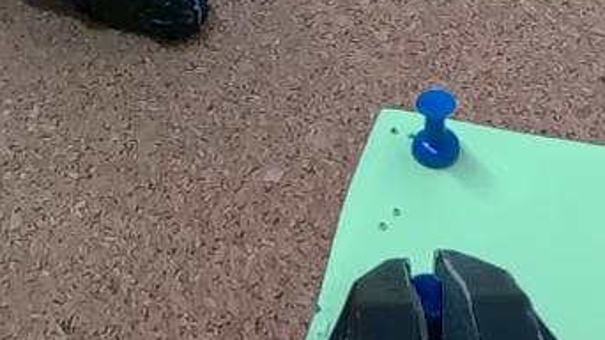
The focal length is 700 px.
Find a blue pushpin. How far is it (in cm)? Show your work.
Position in the image: (434, 130)
Opposite edges: (436, 89), (436, 167)
Apparent span = 167 - 89 = 78 px
Physical span ≈ 1.4 cm
Depth = focal length · physical span / apparent span = 700 · 1.4 / 78 = 12.6 cm
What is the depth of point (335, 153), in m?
0.13
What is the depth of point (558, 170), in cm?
12.6
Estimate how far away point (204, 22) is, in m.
0.15
